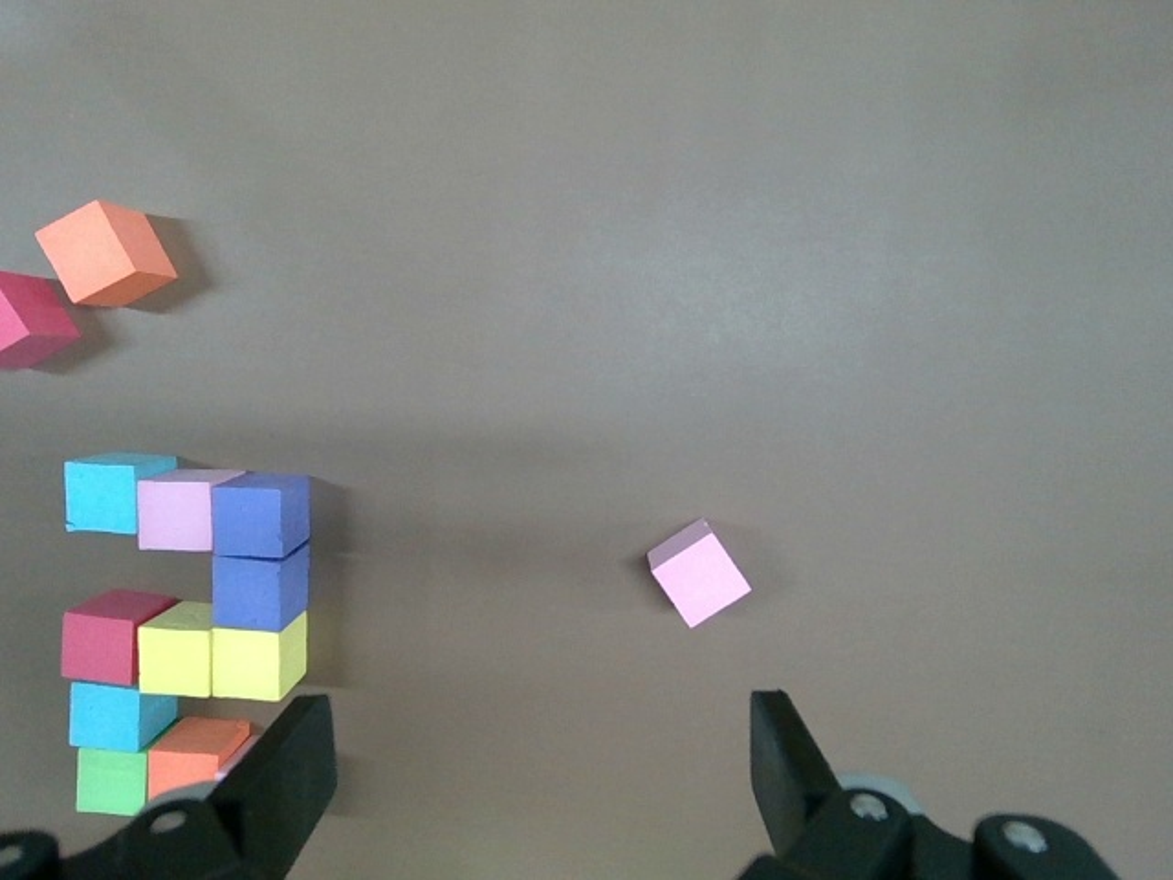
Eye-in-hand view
The purple block at x=259, y=594 is the destination. Which way should the pink block at x=693, y=569 be pushed: left or right?

left

Using the pink block at x=693, y=569 as the anchor, say whether the blue block at x=116, y=719 is right or left of it in the image.

left

Along the camera's axes, how far is it from the blue block at x=116, y=719 to the yellow block at x=259, y=664 in each of left/right, up/down and forward/back? (Unit: cm)

12.9 right; 5.1 up; 0.9 back

